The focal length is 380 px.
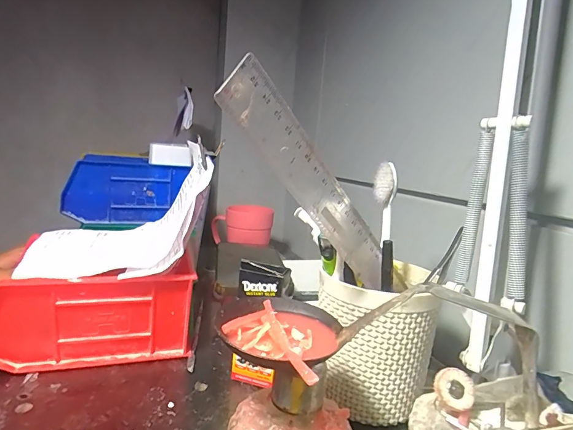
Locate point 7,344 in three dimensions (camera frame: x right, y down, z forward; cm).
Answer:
(-23.1, 10.7, 31.5)

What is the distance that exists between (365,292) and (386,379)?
0.228 ft

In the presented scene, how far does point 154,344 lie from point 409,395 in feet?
0.746

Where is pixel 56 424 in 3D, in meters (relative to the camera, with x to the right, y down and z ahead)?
(-0.163, 0.148, 0.270)

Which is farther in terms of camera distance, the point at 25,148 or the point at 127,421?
the point at 25,148

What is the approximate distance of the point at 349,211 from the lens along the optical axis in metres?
0.236

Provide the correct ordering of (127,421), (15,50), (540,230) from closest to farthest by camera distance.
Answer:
(127,421) → (540,230) → (15,50)

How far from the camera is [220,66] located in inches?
31.30

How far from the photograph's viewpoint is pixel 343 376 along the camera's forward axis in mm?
290

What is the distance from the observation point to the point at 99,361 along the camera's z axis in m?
0.341

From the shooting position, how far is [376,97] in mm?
746

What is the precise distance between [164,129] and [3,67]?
11.57 inches

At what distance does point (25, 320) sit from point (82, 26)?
0.600 m

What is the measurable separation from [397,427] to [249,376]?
0.126 metres

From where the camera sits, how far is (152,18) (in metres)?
0.759

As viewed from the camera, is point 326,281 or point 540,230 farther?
point 540,230

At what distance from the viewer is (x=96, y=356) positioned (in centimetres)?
34.2

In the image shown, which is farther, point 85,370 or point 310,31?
point 310,31

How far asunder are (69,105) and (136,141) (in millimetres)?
136

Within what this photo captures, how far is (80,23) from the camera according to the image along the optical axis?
0.696 meters

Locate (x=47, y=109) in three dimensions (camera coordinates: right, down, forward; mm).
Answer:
(-455, -200, 727)

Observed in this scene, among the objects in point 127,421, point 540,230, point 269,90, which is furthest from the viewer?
point 540,230

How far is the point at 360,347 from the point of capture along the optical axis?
0.917ft
